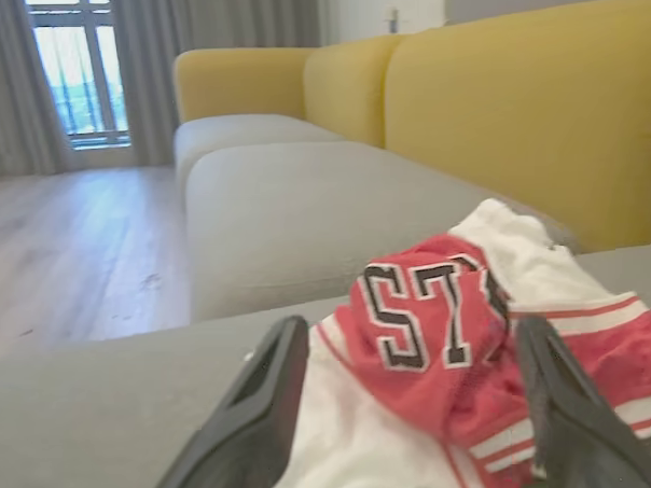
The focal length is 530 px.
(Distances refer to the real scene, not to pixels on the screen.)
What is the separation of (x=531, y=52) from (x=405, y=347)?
84.9cm

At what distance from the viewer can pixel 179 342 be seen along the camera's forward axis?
412 millimetres

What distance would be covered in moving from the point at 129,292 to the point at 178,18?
245.1 centimetres

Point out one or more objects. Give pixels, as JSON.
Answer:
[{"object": "tall window", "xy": [63, 19]}]

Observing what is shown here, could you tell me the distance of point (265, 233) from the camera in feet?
2.457

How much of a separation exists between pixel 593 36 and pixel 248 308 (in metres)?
0.656

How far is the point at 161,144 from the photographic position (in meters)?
3.657

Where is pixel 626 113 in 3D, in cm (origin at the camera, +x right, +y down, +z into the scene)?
(42.9, -19.0, 71.1)

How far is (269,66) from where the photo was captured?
2778mm

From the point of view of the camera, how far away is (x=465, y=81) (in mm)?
1172

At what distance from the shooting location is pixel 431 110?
53.55 inches

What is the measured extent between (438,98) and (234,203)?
64.5cm

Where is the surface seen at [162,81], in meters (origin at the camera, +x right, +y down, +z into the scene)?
(-1.000, -1.010, 3.565)

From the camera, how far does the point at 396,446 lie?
9.82 inches

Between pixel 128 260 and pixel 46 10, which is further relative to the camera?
pixel 46 10

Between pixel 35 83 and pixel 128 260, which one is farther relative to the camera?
pixel 35 83

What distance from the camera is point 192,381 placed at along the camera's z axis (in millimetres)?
349

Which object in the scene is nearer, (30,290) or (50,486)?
(50,486)
